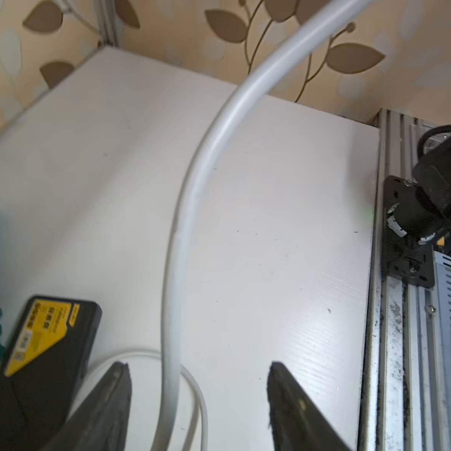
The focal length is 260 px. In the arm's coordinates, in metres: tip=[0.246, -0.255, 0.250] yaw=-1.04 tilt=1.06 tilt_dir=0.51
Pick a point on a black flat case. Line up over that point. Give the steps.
Black flat case: pixel (46, 359)
Spot straight below the gripper: (191, 401)
Offset right in the image: about -0.163 m
Offset up in the image: about 0.037 m
Image right, in the arm's axes = (cos(yaw), sin(yaw)) = (cos(-1.04), sin(-1.04)) = (0.506, -0.862)
Image up, in the arm's axes = (-sin(yaw), cos(yaw)) = (0.862, 0.506)
Move = offset right * image right + offset up * image up = -0.163 * (0.506, -0.862) + 0.037 * (0.862, 0.506) = (-0.051, 0.159) m
New position = tip + move = (0.246, -0.255) + (-0.051, 0.159) = (0.195, -0.096) m
Distance to move = sqrt((-0.051)^2 + 0.159^2) = 0.167 m
Lined up before the move (within 0.02 m)? 0.167 >= 0.02, so no
